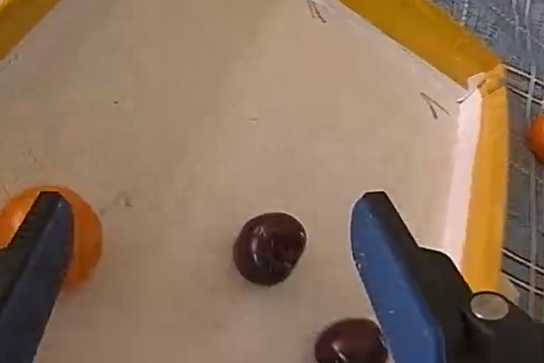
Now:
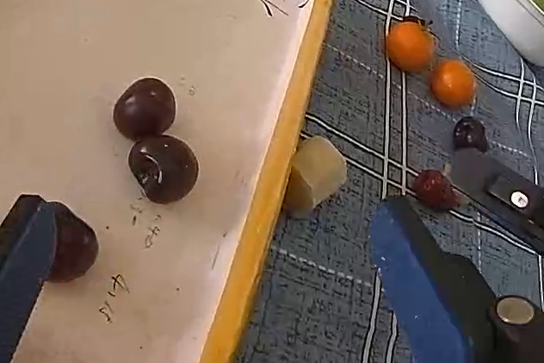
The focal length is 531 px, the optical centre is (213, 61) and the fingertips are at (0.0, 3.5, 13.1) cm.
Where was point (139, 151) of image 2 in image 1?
[334, 346]
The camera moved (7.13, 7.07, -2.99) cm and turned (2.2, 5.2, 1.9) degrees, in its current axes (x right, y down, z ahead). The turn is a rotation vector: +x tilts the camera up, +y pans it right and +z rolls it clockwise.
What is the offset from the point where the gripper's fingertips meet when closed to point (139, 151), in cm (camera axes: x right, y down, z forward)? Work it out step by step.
Same point in image 1: (334, 346)
Lens distortion: too large to triangulate
Depth ≈ 21.2 cm
Right of the camera = (x - centre x) × depth / focal length = (139 - 213) × 21.2 / 531 = -3.0 cm
Down from the camera = (y - centre y) × depth / focal length = (151 - 61) × 21.2 / 531 = 3.6 cm
From the fingertips = (right, down, depth) - fingertips = (-3.0, 3.6, 21.2) - (0.0, 3.5, 13.1) = (-3.0, 0.1, 8.1) cm
Between the fingers? no
